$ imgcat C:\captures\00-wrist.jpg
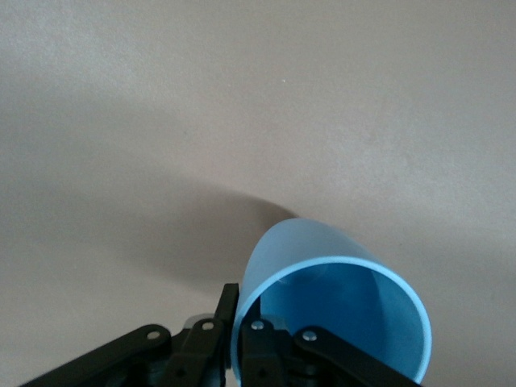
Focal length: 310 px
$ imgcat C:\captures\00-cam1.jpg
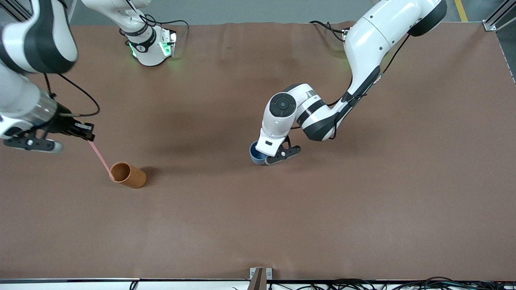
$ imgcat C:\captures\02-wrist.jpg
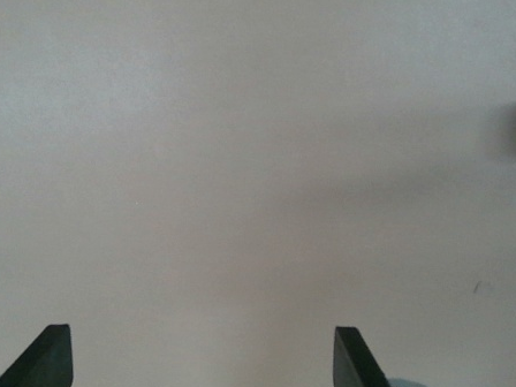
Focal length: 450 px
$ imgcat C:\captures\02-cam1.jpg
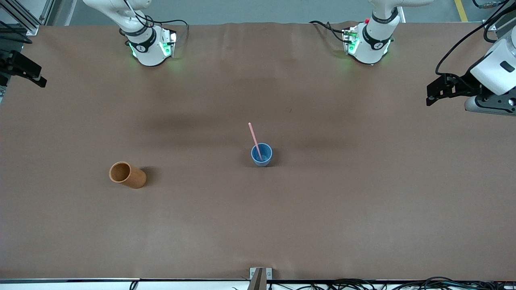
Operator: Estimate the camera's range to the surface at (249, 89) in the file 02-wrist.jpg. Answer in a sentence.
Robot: The surface at (249, 89) in the file 02-wrist.jpg sits about 23.0 inches away.
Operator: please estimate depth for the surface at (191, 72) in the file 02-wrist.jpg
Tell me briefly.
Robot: 22.6 inches.
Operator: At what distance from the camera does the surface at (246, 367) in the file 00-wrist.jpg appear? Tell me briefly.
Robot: Roughly 3.6 inches.
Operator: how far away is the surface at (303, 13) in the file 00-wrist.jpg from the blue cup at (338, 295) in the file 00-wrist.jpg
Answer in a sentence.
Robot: It comes to 7.3 inches.
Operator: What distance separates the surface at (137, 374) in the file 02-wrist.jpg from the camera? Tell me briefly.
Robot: About 25.9 inches.
